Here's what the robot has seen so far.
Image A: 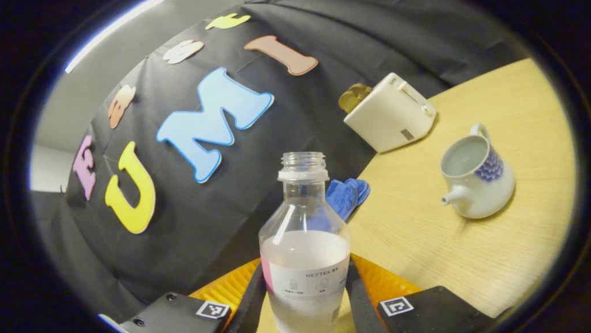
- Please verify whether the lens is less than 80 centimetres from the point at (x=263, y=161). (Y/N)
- Y.
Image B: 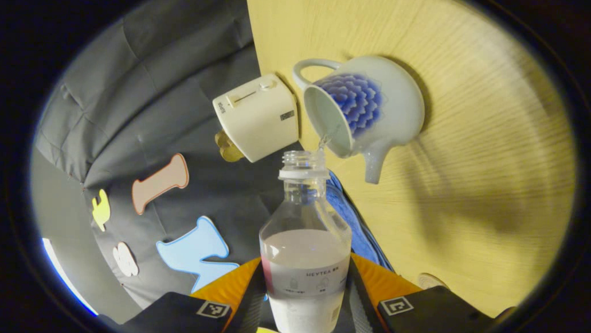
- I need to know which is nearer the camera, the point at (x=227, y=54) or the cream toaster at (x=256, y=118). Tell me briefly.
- Should be the cream toaster at (x=256, y=118).
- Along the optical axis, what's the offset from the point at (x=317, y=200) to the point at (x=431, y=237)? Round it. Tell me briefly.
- Looks like 6 centimetres.
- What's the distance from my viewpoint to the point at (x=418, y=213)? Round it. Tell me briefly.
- Depth: 19 centimetres.
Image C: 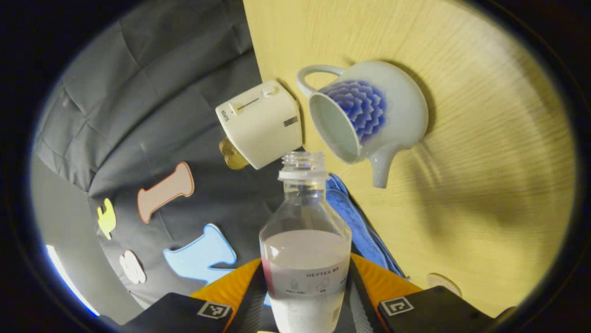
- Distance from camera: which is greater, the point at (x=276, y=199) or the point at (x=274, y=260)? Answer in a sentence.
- The point at (x=276, y=199), it's more distant.
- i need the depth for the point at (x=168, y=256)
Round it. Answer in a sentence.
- I'd say 49 centimetres.
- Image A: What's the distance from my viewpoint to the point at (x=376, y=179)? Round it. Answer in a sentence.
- The point at (x=376, y=179) sits about 46 centimetres away.
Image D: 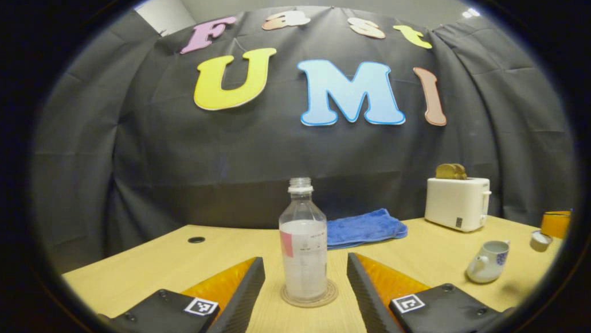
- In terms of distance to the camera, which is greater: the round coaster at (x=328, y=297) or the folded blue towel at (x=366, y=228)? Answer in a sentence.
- The folded blue towel is farther.
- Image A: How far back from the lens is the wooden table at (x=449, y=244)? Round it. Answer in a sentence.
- The depth is 13 centimetres.
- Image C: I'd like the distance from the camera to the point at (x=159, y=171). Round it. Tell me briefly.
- 46 centimetres.
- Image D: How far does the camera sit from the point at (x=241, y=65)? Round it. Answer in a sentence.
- I'd say 64 centimetres.
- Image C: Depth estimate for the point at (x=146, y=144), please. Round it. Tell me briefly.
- 44 centimetres or so.
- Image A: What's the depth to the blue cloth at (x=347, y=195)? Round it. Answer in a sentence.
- The camera is 46 centimetres from the blue cloth at (x=347, y=195).
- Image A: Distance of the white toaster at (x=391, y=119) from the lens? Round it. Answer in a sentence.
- I'd estimate 37 centimetres.
